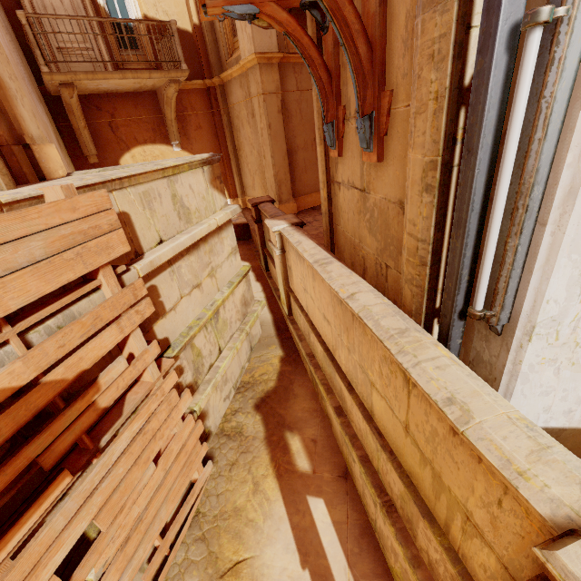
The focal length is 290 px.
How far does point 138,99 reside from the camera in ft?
31.4

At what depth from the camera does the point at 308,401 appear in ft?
17.1

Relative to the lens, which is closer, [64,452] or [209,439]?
[64,452]

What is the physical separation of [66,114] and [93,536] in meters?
10.8

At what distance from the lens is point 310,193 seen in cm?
1084

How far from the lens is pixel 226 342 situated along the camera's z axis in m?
5.25

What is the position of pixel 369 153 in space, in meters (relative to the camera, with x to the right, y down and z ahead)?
(0.71, -1.22, 2.60)

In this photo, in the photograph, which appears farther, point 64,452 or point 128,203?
point 128,203

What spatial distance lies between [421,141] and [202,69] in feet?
37.8

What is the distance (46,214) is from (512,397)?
11.9ft

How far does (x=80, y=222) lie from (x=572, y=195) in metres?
3.26

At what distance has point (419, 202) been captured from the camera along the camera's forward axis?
1938 millimetres

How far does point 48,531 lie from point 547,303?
3.78 meters

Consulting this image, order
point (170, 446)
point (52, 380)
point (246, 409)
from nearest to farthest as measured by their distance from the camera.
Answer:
point (52, 380), point (170, 446), point (246, 409)

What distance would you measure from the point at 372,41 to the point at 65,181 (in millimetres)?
2839

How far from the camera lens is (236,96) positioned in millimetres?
10070

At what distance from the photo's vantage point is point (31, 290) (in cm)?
207

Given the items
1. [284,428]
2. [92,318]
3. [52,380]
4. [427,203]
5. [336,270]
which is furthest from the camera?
[284,428]

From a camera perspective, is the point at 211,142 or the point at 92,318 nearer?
the point at 92,318

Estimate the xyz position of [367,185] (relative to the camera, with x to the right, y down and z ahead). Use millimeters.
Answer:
(777, -1062, 2943)

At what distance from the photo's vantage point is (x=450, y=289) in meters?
1.91

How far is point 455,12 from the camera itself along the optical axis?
1.40 metres

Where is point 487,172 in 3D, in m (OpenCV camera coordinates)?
(1.04, -0.63, 1.54)
